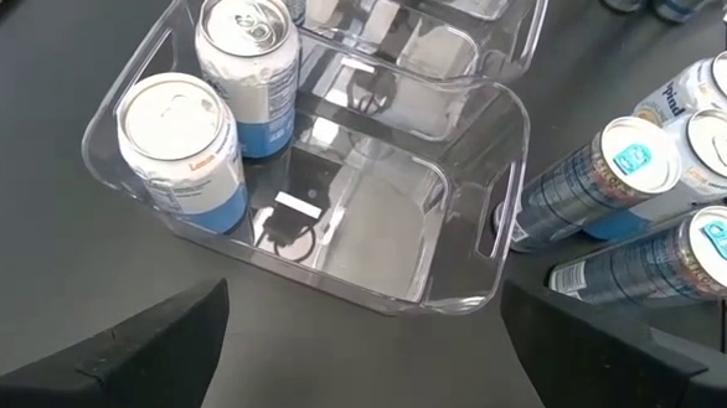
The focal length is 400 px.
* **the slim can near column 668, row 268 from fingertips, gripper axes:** 7.4 in to the right, 1.9 in down, 4.6 in forward.
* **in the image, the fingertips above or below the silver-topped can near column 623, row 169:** Below.
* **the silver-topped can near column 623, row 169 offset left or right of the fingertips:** 6.3 in to the right.
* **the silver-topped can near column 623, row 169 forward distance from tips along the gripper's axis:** 5.4 in.
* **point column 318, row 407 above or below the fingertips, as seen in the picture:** Below.
